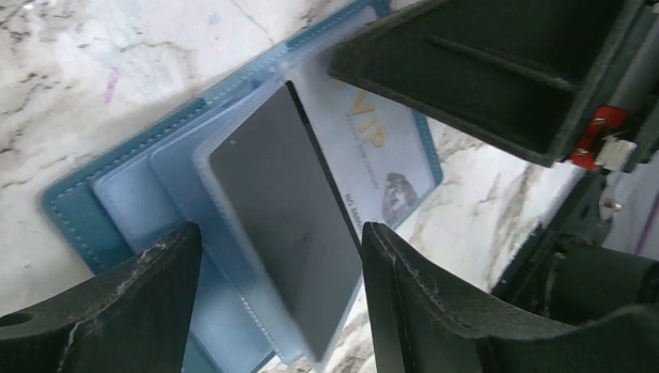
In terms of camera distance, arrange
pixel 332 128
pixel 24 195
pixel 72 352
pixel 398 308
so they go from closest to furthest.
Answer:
pixel 72 352 → pixel 398 308 → pixel 24 195 → pixel 332 128

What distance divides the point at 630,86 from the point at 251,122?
0.360 feet

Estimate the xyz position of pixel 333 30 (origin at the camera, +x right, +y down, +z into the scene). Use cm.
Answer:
(0.1, -6.2, 18.4)

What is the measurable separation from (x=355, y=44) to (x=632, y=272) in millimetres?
257

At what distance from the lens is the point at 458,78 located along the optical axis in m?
0.152

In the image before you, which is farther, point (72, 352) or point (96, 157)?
point (96, 157)

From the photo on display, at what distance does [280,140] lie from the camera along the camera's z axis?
0.510 feet

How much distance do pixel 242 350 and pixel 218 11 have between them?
0.399 ft

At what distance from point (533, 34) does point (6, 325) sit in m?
0.146

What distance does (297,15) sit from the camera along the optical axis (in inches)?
6.92

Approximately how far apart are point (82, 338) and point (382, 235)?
8.1cm

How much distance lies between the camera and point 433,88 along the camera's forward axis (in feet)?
0.510

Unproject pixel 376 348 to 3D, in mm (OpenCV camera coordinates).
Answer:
(13, 45, 130)

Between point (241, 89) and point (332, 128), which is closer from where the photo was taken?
point (241, 89)

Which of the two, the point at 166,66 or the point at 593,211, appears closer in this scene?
the point at 166,66

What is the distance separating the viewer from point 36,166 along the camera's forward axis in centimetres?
12.7

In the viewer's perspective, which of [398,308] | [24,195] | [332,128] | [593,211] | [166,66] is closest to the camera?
[398,308]

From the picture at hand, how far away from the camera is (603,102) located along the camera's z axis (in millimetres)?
134

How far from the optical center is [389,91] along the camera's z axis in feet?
0.525

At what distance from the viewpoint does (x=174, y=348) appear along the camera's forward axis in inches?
4.56

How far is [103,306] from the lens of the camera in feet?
0.259

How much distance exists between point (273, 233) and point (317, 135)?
4.8 centimetres

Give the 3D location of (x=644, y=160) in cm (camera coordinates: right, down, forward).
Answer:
(8.9, -0.7, 13.5)
